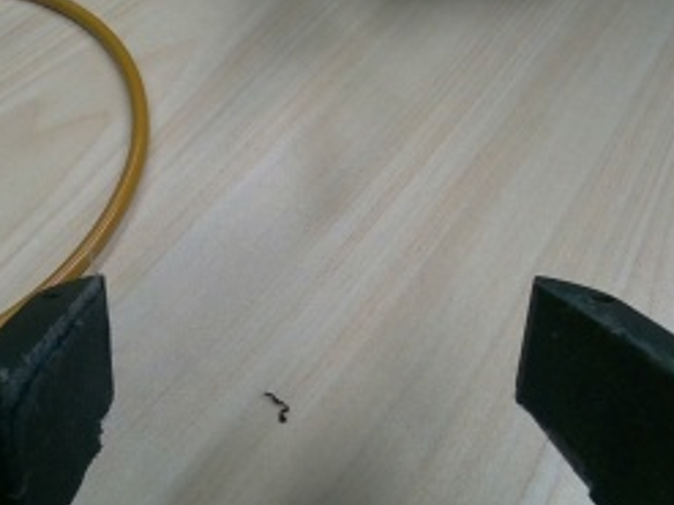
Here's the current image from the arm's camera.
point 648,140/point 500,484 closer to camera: point 500,484
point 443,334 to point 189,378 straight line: 6.5 cm
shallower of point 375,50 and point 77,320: point 77,320
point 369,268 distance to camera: 16.3 cm
